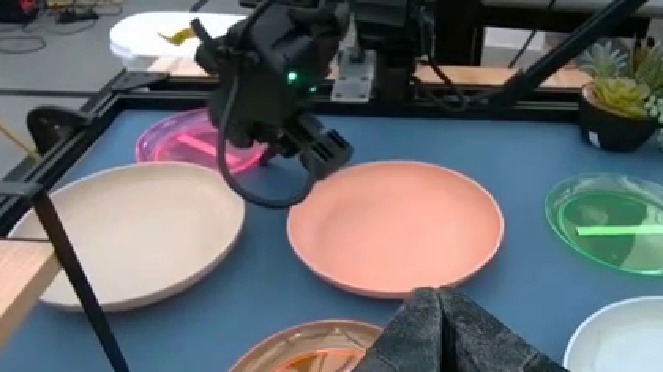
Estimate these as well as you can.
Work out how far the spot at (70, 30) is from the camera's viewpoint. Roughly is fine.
Roughly 3.94 m.
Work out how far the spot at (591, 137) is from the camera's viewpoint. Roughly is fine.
Roughly 0.60 m.
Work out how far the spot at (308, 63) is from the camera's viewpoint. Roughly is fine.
Roughly 0.42 m.
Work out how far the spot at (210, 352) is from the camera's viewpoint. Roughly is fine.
Roughly 0.39 m.
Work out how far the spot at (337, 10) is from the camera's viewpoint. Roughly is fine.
Roughly 0.41 m.
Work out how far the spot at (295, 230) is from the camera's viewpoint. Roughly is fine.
Roughly 0.47 m.
